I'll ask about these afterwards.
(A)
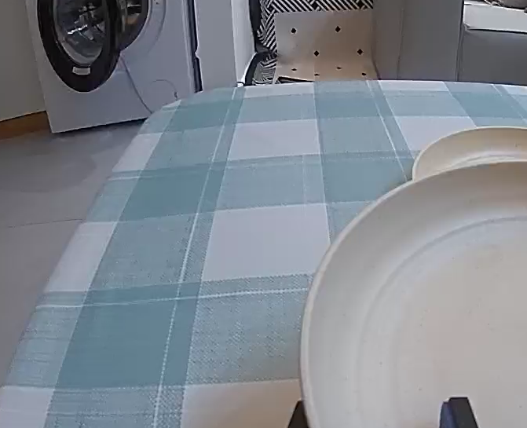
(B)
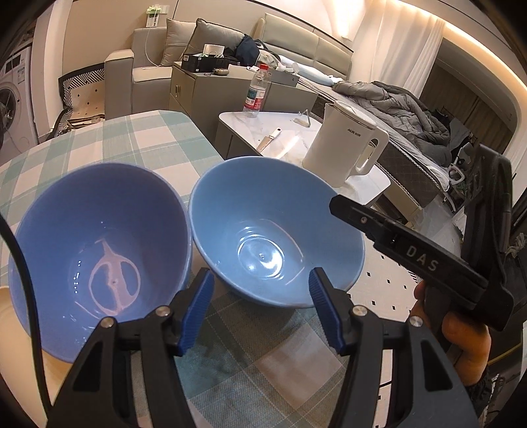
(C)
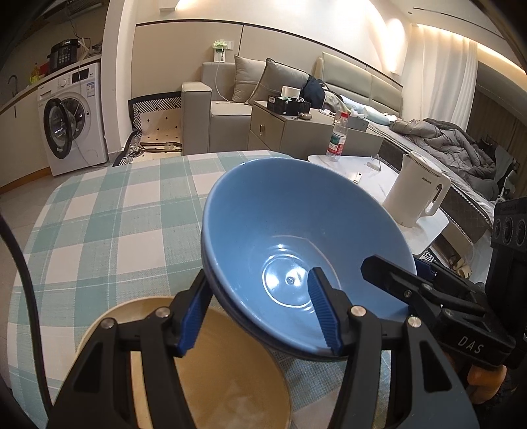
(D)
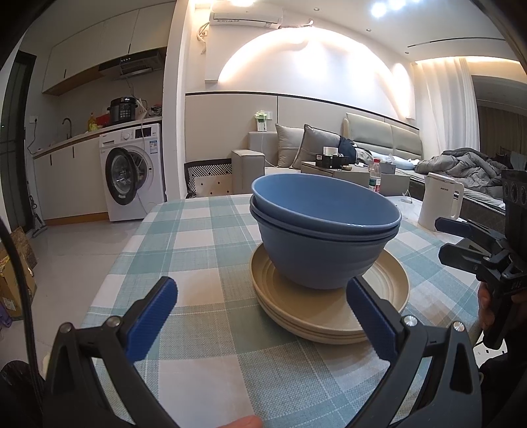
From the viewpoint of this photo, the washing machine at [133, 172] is 4.1 feet away.
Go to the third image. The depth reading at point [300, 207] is 0.6 feet.
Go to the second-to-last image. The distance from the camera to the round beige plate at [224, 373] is 0.5 feet.
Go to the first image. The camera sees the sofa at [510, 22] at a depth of 4.3 feet.
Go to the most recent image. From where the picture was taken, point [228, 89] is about 6.2 feet away.
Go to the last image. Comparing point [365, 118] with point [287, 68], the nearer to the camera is point [287, 68].
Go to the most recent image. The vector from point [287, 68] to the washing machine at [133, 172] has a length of 6.7 feet.
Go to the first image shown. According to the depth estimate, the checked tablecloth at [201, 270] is 0.9 feet from the camera.
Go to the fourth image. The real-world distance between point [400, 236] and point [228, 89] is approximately 7.3 feet.
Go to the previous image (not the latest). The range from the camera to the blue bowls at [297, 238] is 0.6 feet.
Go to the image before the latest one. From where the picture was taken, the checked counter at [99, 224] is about 0.9 feet away.
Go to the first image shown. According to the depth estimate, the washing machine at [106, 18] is 4.3 feet from the camera.
